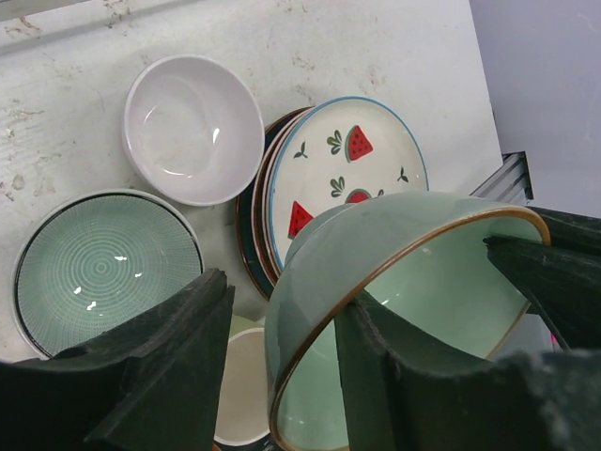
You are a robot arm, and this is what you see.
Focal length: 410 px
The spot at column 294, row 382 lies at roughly 14.7 cm from the camera.
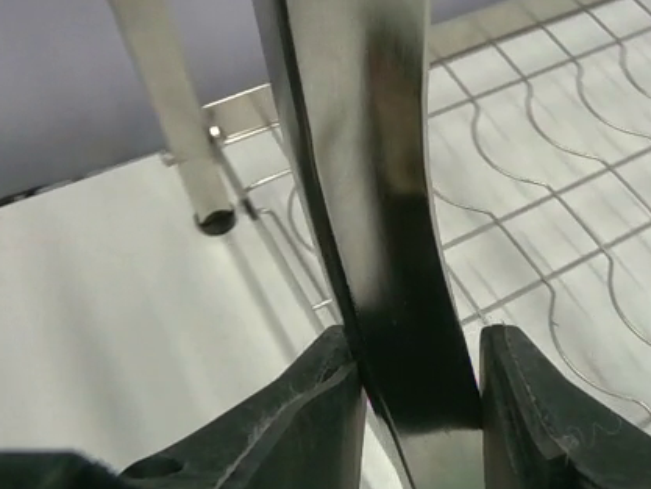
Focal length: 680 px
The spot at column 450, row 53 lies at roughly 48.7 cm from the camera.
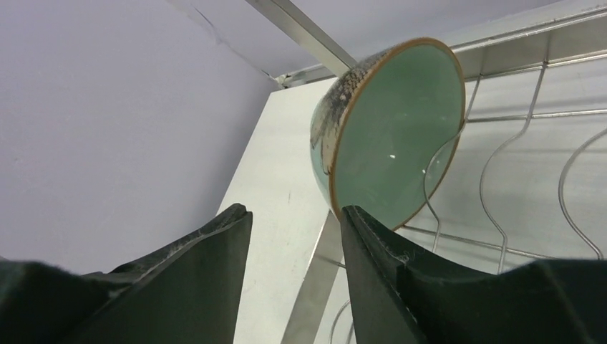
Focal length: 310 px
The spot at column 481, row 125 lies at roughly 25.6 cm from the camera.
